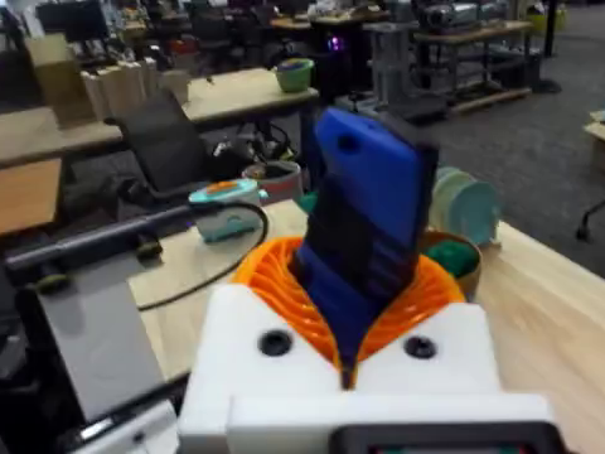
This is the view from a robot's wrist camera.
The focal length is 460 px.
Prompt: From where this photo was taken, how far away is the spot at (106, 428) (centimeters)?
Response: about 32.6 centimeters

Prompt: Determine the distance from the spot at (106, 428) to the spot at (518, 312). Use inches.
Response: about 21.4 inches

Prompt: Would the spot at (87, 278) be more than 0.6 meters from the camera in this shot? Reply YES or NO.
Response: NO

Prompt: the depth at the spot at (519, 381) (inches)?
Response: about 21.3 inches

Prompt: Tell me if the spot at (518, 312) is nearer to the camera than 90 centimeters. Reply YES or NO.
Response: YES

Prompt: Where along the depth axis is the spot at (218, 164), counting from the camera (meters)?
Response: about 2.354 meters

